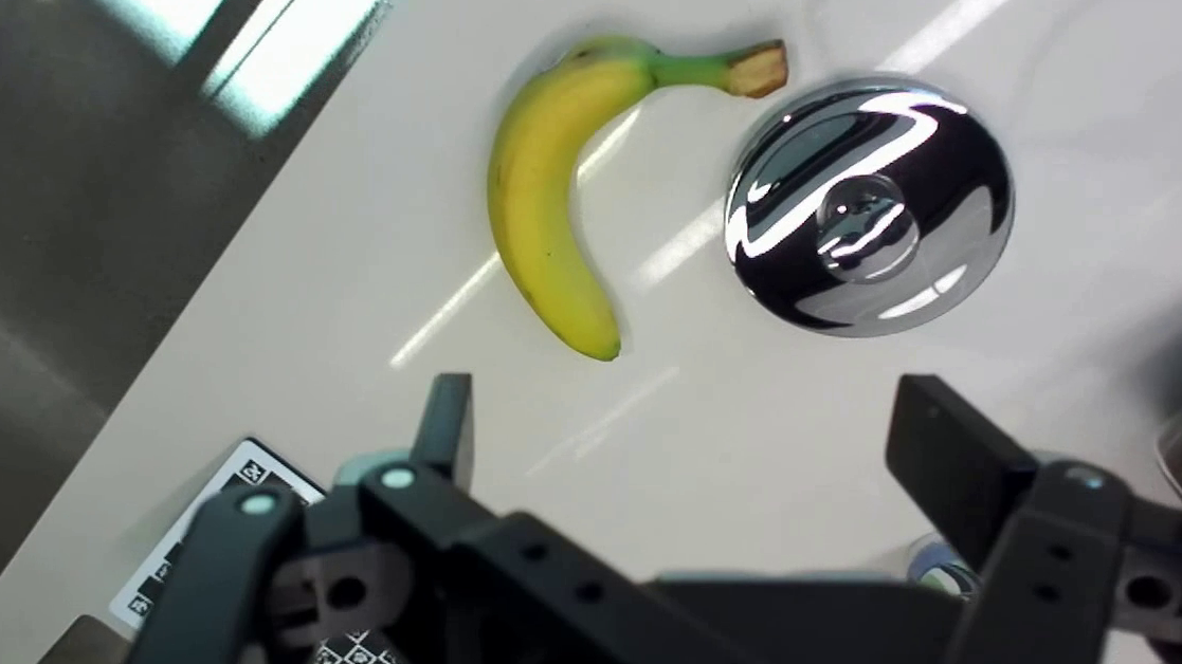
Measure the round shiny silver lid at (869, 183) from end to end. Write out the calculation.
Physical size ≈ 13.3 cm
Endpoints: (869, 78), (869, 335)
Apparent size = 335 - 78 = 257 px
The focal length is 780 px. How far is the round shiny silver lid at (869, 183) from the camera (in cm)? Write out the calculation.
Distance = focal length × physical size / apparent size = 780 × 13.3 / 257 = 40.4 cm
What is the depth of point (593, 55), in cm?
35.0
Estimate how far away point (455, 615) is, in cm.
9.5
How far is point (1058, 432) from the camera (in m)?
0.410
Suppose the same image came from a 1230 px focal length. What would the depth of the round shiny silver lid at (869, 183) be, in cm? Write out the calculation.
Distance = focal length × physical size / apparent size = 1230 × 13.3 / 257 = 63.7 cm
